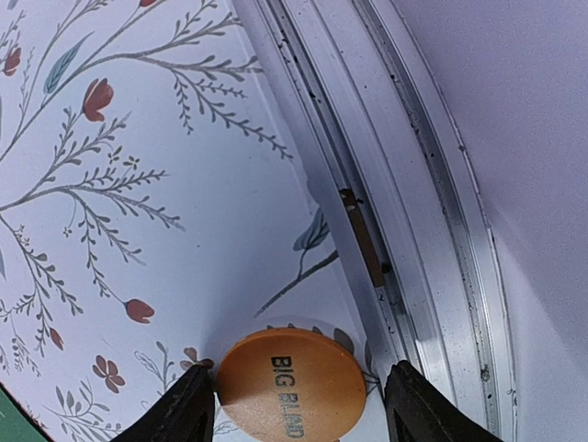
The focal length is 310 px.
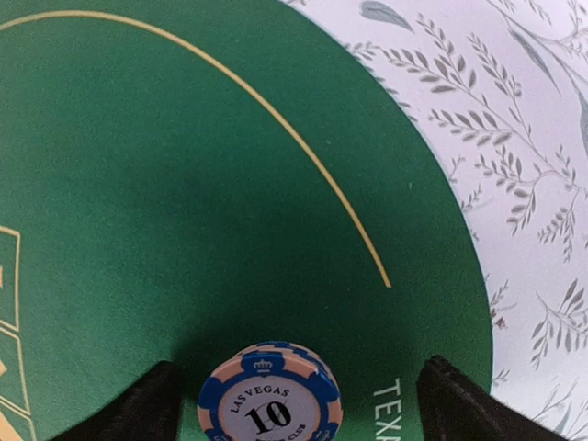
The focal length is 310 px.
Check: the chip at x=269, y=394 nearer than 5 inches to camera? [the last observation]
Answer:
yes
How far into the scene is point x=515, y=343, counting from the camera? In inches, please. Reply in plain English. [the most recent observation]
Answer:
Depth: 4.1 inches.
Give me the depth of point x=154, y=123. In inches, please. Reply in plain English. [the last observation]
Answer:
Somewhere near 3.8 inches.
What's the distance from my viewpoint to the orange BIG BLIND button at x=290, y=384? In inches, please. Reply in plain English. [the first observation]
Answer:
It's about 3.5 inches away.
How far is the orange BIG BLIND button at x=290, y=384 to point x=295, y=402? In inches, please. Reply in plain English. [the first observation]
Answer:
~0.3 inches
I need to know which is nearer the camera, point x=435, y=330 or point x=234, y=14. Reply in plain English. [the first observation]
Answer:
Closer: point x=234, y=14
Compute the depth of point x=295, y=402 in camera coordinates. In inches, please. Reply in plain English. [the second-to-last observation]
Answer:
Close to 3.5 inches.
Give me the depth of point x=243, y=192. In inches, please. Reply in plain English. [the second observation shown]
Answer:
Depth: 3.8 inches.
